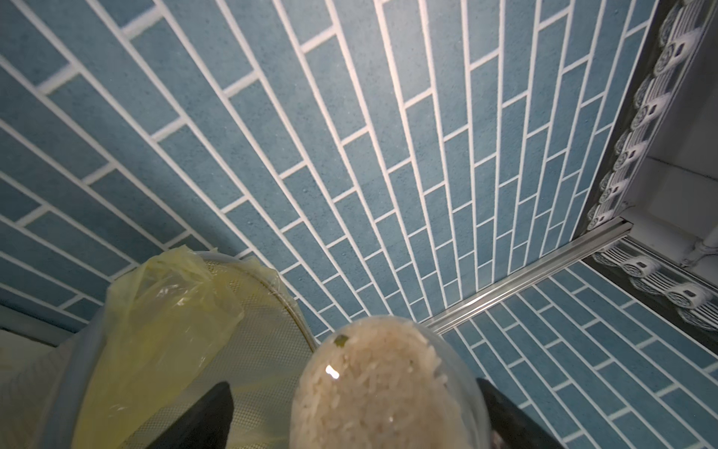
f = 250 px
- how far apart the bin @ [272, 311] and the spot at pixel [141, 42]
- 0.252 metres
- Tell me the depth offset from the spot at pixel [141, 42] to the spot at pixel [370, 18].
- 0.034 metres
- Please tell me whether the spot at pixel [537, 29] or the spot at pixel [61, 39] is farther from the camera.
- the spot at pixel [537, 29]
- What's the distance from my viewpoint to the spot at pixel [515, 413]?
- 0.075 metres
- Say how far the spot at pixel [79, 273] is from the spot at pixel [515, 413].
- 0.442 metres
